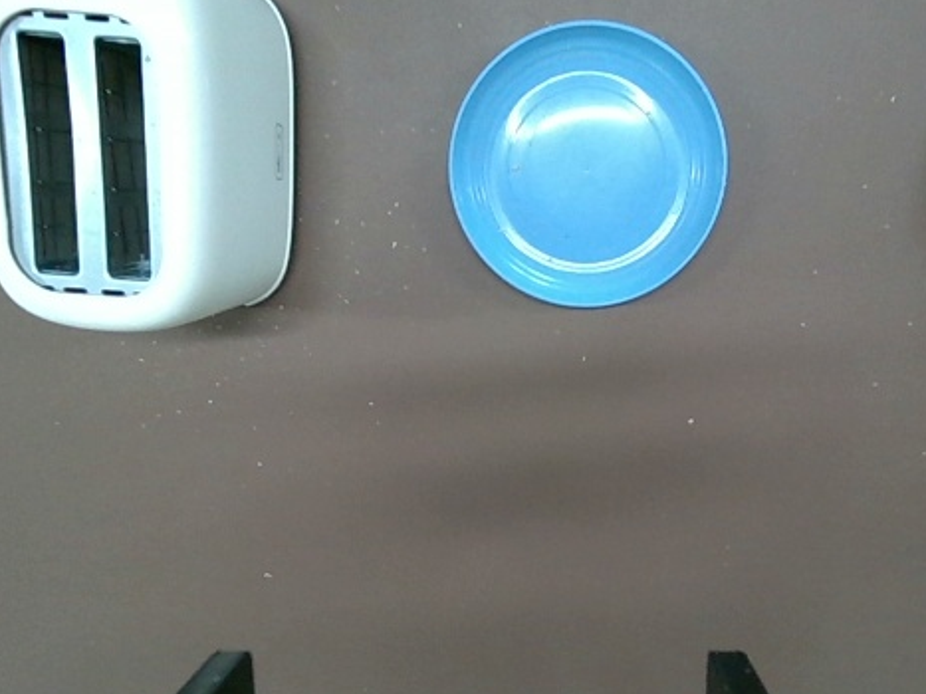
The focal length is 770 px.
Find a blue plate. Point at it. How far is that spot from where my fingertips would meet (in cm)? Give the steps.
Where the fingertips would meet: at (484, 667), depth ~ 16.4 cm
Blue plate: at (589, 155), depth ~ 56.2 cm
Ahead = object depth - fingertip depth = 56.2 - 16.4 = 39.8 cm
Right of the fingertips ~ 5.2 cm
Down from the fingertips ~ -22.5 cm
Distance = sqrt(ahead**2 + right**2 + down**2) = sqrt(39.8**2 + 5.2**2 + (-22.5)**2) = 46.0 cm
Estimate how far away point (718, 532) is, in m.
0.640
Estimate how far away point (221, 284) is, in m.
0.472
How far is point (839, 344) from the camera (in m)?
0.599
